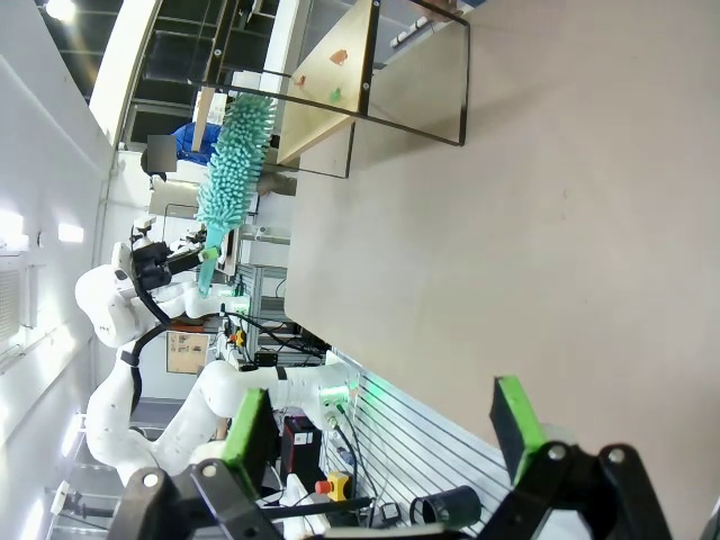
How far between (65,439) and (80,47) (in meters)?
4.69

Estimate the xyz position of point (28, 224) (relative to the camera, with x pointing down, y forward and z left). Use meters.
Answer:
(-0.454, 2.571, 2.811)

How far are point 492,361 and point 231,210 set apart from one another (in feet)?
1.79

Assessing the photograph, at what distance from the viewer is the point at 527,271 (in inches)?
16.16

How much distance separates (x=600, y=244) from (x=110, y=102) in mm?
5759

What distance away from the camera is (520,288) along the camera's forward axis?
1.373 ft

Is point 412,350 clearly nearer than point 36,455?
Yes

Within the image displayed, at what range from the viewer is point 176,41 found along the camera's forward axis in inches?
20.05

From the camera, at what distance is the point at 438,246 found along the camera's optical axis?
0.56 m

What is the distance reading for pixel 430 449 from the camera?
75.2 centimetres

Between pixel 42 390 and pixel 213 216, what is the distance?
3.62 meters

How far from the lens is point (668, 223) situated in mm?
263

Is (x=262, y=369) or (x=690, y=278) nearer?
(x=690, y=278)

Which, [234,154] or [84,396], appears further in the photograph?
[84,396]

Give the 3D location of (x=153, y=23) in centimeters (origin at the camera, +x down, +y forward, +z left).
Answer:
(-385.6, 467.0, 313.5)

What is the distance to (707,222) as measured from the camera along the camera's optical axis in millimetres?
229

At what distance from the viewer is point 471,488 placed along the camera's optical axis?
24.61 inches
